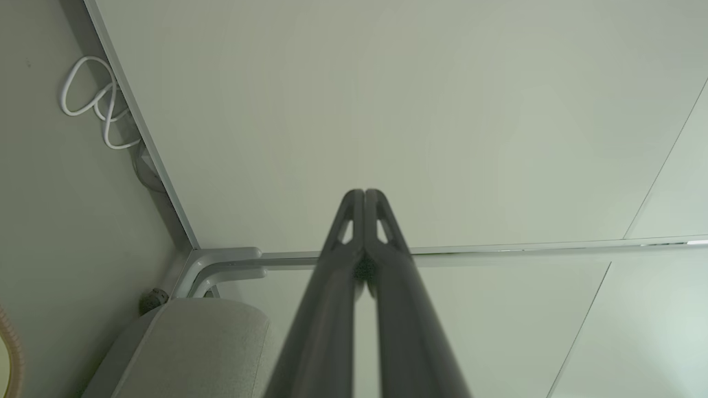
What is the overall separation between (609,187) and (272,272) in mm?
912

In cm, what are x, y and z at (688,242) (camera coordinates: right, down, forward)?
(92.1, 12.4, 84.9)

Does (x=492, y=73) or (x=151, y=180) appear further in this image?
(x=151, y=180)

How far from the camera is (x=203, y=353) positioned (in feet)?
2.014

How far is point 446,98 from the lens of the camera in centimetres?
65.3

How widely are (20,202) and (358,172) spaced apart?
0.589 m

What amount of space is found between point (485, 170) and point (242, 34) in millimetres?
580

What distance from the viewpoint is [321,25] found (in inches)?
22.82

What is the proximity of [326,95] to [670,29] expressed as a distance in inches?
26.00

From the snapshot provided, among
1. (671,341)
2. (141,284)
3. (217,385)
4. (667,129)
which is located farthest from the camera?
(671,341)

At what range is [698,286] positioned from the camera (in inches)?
36.78

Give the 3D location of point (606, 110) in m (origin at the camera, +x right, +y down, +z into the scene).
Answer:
(0.527, -0.185, 0.649)

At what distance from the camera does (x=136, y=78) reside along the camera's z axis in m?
0.650

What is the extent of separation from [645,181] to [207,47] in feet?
3.326

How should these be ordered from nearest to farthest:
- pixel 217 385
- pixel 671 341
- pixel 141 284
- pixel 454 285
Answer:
1. pixel 217 385
2. pixel 141 284
3. pixel 454 285
4. pixel 671 341

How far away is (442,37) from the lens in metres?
0.584

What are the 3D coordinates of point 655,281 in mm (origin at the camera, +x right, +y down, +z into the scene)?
(884, 244, 925)

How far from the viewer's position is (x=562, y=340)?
3.714 feet

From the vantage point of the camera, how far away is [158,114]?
2.284 feet

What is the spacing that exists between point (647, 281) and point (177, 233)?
4.471 ft

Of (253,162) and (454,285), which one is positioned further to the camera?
(454,285)

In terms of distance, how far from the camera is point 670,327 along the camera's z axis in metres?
1.064

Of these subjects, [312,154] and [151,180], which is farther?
[151,180]
